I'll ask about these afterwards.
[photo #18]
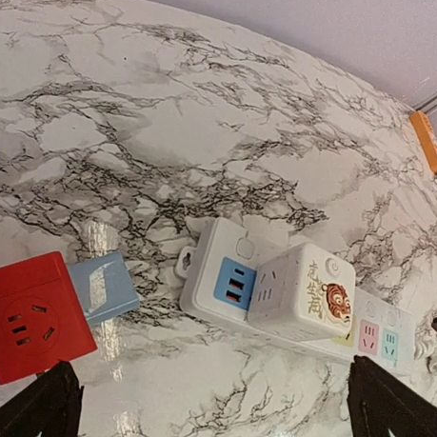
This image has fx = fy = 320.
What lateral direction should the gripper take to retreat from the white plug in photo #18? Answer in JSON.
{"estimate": "left"}
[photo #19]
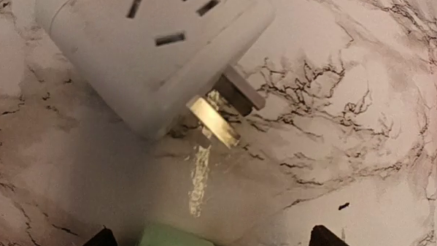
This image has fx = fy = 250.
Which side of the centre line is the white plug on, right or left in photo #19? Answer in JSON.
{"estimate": "left"}
